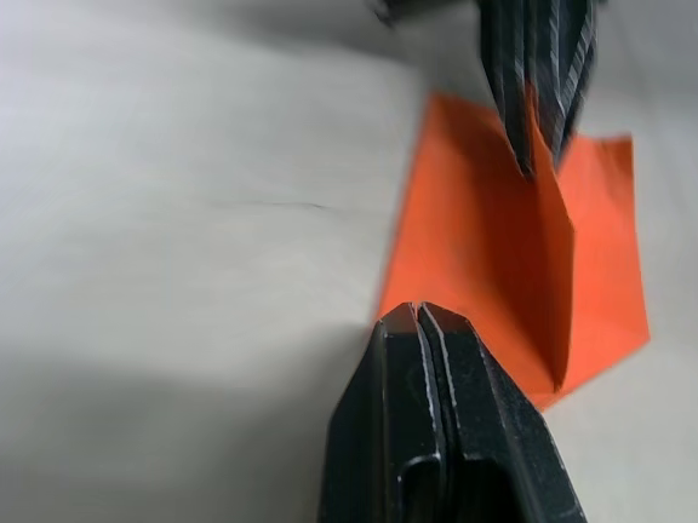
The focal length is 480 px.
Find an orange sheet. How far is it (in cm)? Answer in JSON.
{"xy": [571, 317], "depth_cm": 11.3}
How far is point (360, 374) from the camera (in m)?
0.08
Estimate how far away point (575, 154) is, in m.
0.15
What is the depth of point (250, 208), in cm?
11.9
